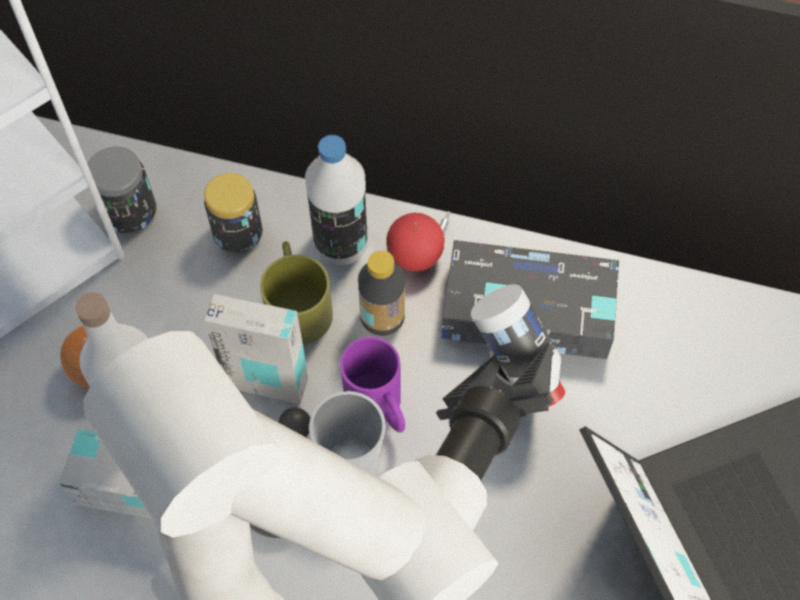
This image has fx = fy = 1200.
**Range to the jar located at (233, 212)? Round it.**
It's 5 ft away.

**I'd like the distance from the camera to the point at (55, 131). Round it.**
I'd estimate 5 ft.

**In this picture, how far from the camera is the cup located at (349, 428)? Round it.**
Depth: 5 ft.

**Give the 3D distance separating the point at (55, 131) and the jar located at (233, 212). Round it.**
1 ft

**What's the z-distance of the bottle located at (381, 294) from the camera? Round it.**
The depth is 5 ft.

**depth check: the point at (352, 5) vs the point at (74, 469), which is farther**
The point at (352, 5) is more distant.

